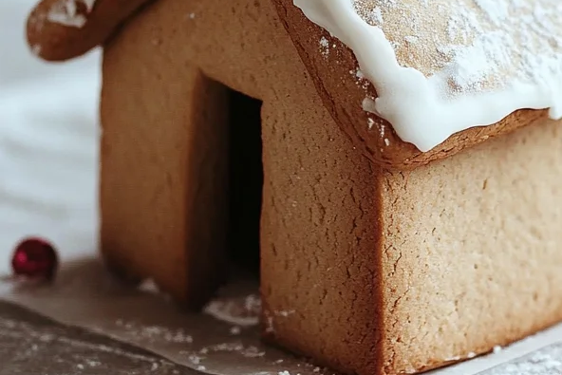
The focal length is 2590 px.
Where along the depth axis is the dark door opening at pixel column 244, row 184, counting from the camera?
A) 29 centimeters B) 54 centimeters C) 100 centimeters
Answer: B
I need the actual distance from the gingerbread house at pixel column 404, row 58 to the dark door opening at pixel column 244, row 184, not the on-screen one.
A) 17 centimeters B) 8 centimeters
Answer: B
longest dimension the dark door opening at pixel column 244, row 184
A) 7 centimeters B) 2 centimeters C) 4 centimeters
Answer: C
